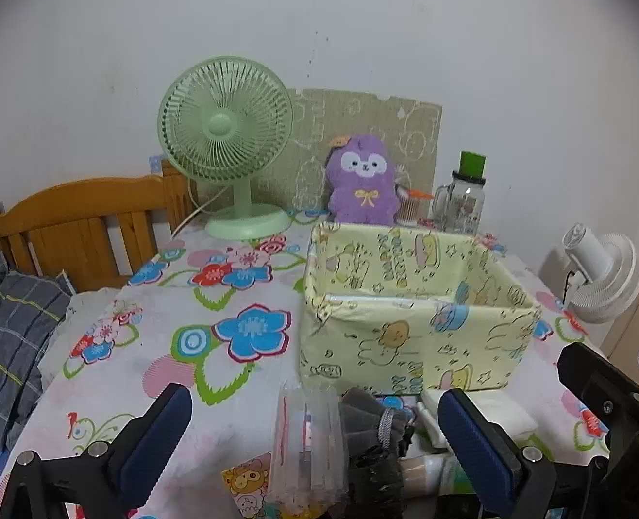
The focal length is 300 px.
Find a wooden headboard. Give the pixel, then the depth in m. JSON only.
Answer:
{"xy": [77, 224], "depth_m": 0.650}

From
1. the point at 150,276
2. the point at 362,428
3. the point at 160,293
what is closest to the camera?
the point at 362,428

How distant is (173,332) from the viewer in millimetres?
299

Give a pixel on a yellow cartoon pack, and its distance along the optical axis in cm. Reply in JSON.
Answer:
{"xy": [262, 510], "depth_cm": 12.4}

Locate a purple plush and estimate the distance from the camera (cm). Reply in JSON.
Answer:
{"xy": [362, 180], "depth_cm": 55.4}

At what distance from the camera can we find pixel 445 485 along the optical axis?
0.14 metres

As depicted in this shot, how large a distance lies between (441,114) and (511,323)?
0.57 m

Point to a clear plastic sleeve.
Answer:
(308,447)

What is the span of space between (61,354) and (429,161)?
84.1 centimetres

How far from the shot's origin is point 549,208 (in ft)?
2.21

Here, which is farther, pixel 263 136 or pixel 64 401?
pixel 263 136

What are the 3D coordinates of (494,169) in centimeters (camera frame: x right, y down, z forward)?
(43.9, -24.3, 64.3)

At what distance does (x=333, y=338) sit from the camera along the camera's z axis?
199 mm

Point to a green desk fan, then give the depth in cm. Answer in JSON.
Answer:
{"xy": [228, 146], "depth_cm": 41.9}

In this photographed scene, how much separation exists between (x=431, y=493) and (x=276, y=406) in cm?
14.4

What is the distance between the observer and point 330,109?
60.0 centimetres

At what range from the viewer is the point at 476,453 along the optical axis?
6.8 centimetres

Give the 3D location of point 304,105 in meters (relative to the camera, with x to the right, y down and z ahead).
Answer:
(-0.030, -0.341, 0.594)

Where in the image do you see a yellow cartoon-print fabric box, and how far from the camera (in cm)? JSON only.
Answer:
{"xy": [412, 302], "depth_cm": 19.3}

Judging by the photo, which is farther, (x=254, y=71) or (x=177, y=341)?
(x=254, y=71)

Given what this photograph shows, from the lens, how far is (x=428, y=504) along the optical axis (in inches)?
5.70

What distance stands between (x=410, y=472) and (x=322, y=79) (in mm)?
676

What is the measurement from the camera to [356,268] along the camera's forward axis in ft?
1.11
